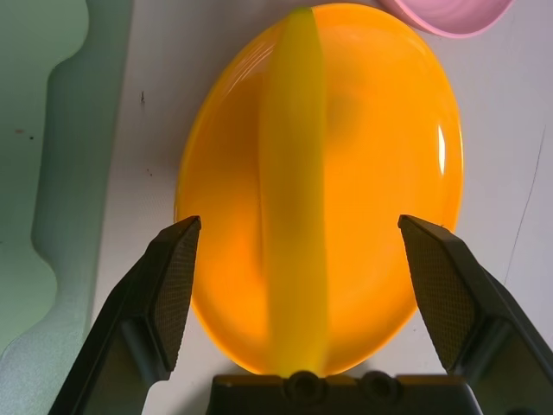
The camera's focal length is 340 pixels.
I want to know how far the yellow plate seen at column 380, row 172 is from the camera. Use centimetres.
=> Around 19.9 centimetres
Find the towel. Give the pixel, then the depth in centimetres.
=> I can't tell, because I don't see any towel.
